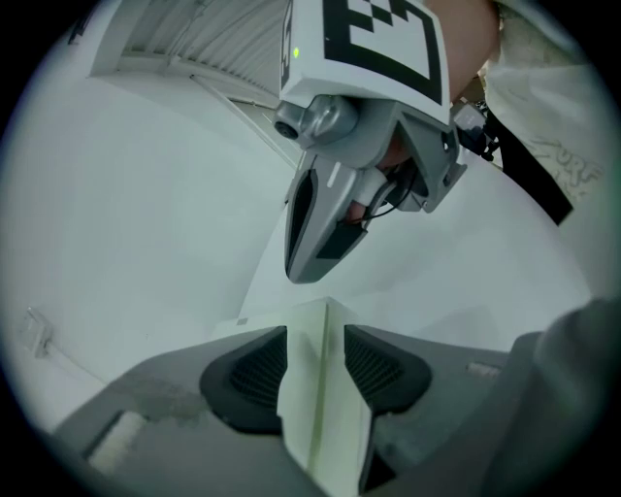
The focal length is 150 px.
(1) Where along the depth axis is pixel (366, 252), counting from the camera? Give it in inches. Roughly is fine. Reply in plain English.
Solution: Looking through the camera, pixel (366, 252) is about 9 inches away.
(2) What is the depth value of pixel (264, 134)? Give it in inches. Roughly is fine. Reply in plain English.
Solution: From where the picture was taken, pixel (264, 134) is about 47 inches away.
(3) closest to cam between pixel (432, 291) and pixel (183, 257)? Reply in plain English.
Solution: Of pixel (432, 291) and pixel (183, 257), the lower depth value goes to pixel (432, 291).
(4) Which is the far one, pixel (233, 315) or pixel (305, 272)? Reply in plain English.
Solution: For pixel (233, 315) versus pixel (305, 272), the deeper object is pixel (233, 315).
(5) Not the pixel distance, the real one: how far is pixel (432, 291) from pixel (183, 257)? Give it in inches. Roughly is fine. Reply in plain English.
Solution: The direct distance between pixel (432, 291) and pixel (183, 257) works out to 24 inches.
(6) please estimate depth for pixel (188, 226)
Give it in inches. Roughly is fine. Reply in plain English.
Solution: The camera sees pixel (188, 226) at a depth of 17 inches.
